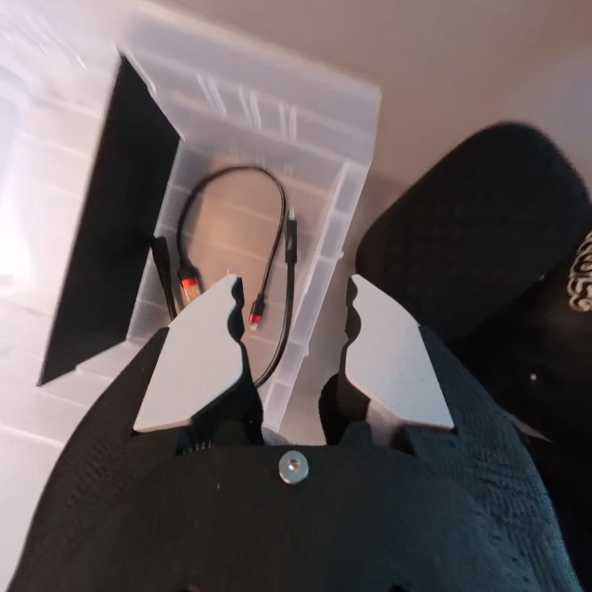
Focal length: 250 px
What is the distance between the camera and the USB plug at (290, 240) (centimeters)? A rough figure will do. 20 cm.
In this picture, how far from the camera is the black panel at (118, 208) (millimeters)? 163 mm.
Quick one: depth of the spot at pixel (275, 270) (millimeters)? 219 mm.
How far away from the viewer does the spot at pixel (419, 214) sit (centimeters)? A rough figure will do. 20 cm.
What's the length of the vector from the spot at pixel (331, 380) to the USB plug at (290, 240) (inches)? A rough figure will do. 5 in.
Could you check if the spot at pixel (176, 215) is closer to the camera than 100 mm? No.
